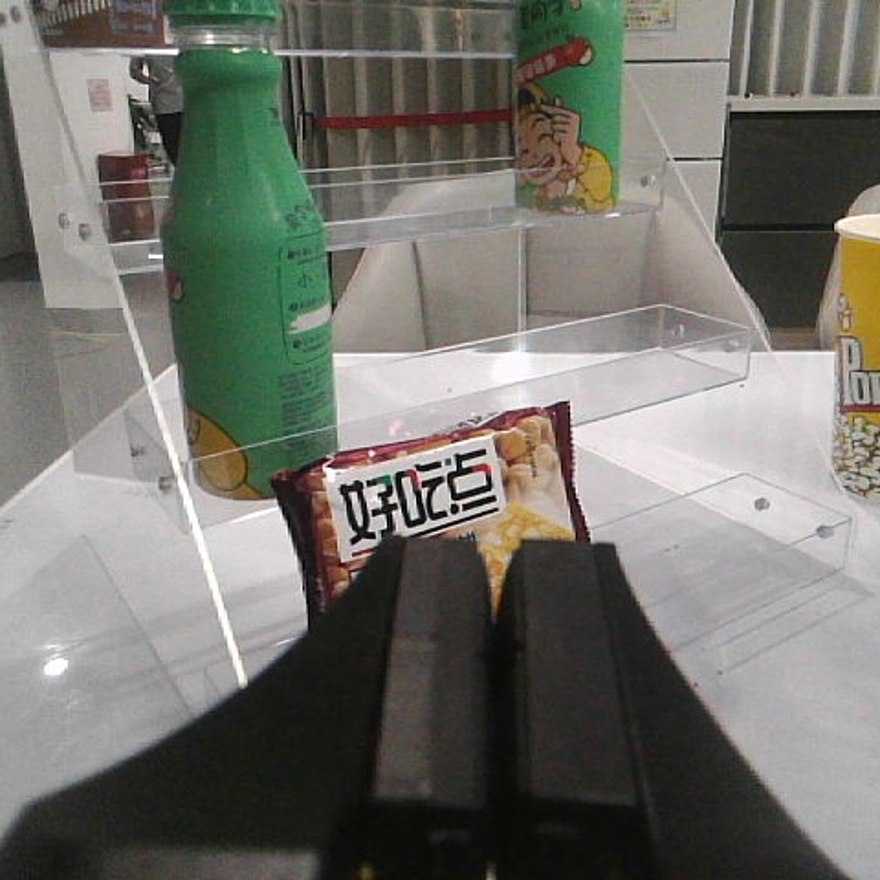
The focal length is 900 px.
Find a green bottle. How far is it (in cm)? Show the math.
Position in the image: (242, 228)
Edge pixels: (163, 254), (324, 238)
Size in the image = √((324 - 163)² + (254 - 238)²) = 162 px
Actual size ≈ 6.4 cm
Distance = focal length · actual size / size in the image = 900 · 6.4 / 162 = 35.6 cm
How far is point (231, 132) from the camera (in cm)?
35.0
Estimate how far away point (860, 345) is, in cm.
58.1
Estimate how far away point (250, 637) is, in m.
0.467
